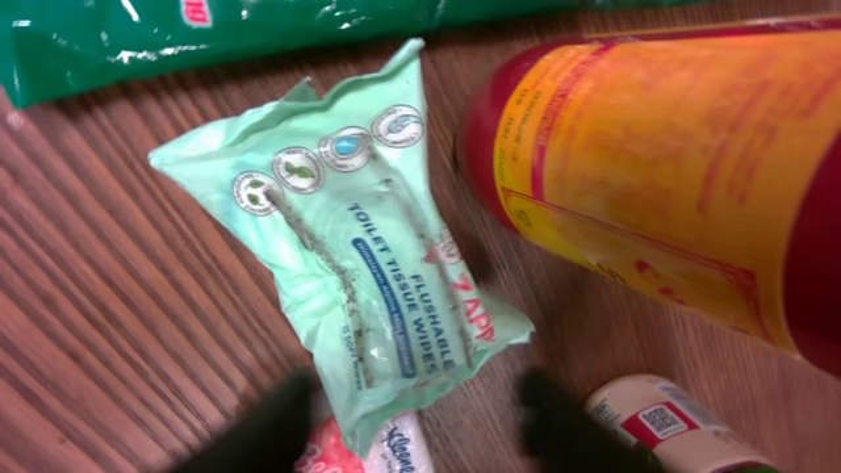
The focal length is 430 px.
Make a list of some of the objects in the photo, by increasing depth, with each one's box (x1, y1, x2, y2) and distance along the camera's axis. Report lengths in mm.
1. red and yellow bottle: [459, 21, 841, 374], 67 mm
2. green plastic packet: [0, 0, 698, 108], 113 mm
3. light green wipes packet: [150, 39, 534, 455], 120 mm
4. beige cylindrical container: [586, 374, 779, 473], 182 mm

